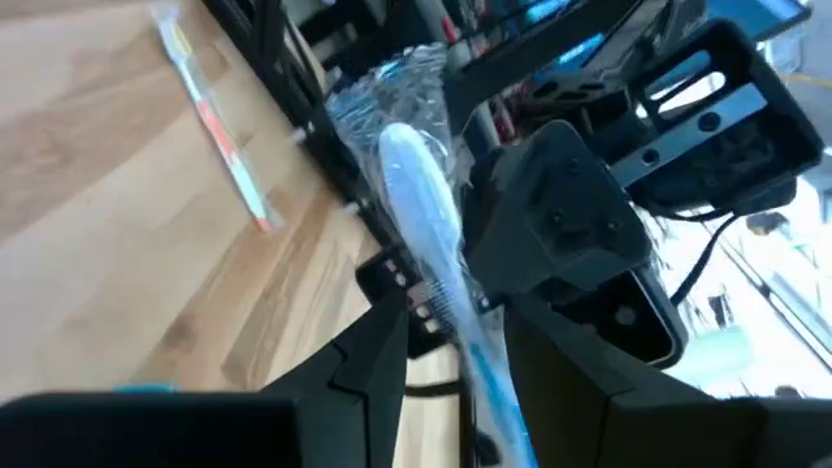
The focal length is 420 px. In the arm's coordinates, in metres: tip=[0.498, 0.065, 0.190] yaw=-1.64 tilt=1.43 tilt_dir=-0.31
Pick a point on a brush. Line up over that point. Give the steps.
Brush: at (441, 273)
Where the gripper would land: (456, 306)
Offset right in the picture ≈ -0.013 m
Offset up in the picture ≈ -0.001 m
Picture right, in the arm's axes = (cos(yaw), sin(yaw)) = (cos(-1.64), sin(-1.64)) = (-0.069, -0.998)
Picture up, in the arm's axes = (-sin(yaw), cos(yaw)) = (0.998, -0.069)
Move = offset right × picture right + offset up × picture up = -0.013 × (-0.069, -0.998) + (-0.001) × (0.998, -0.069) = (0.000, 0.013) m
Goal = tip + move = (0.498, 0.065) + (0.000, 0.013) = (0.498, 0.078) m
Distance to move = √(0.000² + 0.013²) = 0.013 m
Lined up before moving (within 0.02 m)? 0.013 < 0.02, so yes
